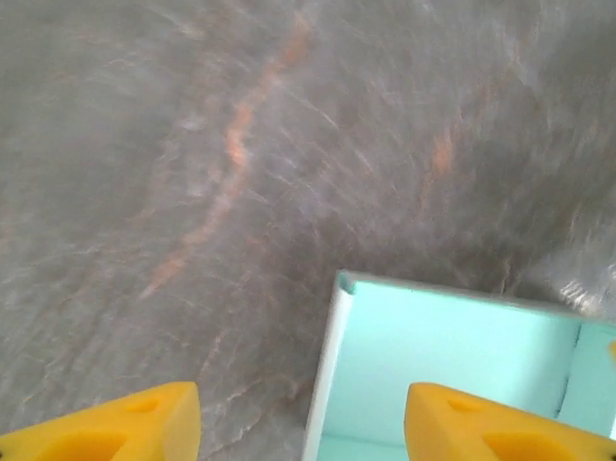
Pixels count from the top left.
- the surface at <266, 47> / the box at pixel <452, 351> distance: 202 mm
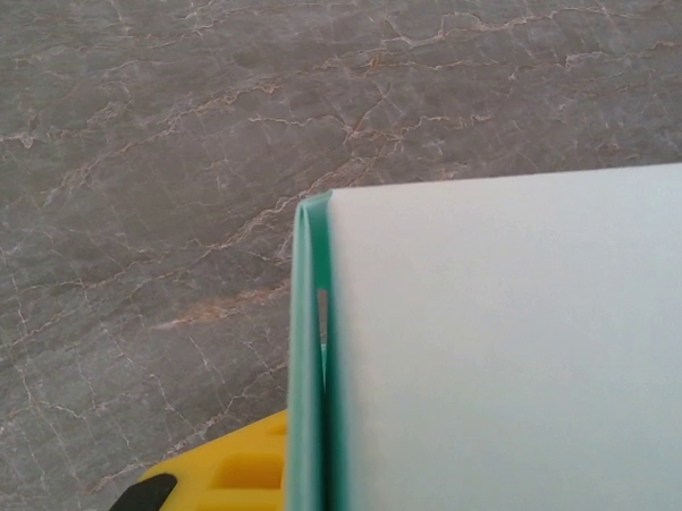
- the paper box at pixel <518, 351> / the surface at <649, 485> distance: 17 mm
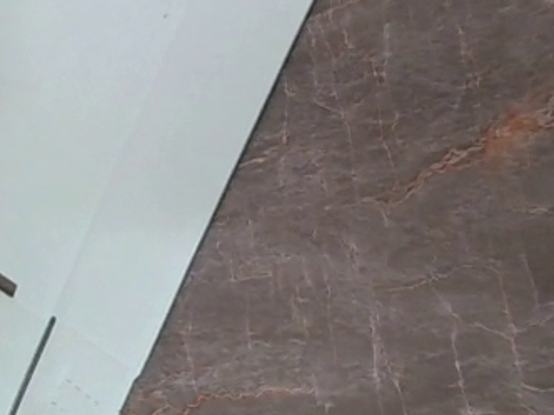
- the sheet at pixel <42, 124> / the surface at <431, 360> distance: 153 mm
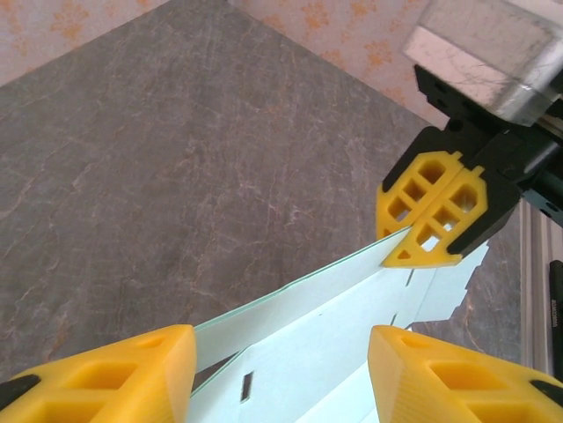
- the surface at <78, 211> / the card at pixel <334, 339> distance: 290 mm
